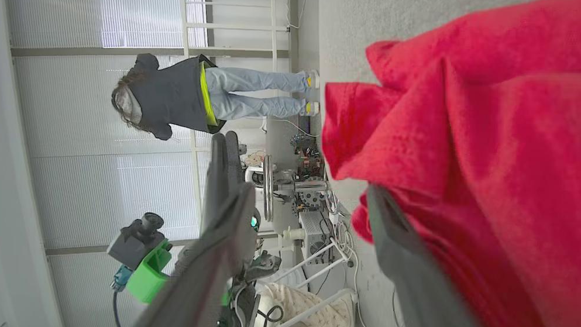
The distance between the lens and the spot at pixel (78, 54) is 2.39 m.
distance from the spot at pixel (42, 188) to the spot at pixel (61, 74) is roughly 0.97 m
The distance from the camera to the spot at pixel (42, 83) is 2.36 m.
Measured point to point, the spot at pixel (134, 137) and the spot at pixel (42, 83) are 0.84 m apart.
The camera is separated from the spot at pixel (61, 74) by 2.38 m.
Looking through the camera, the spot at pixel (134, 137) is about 2.47 m away.
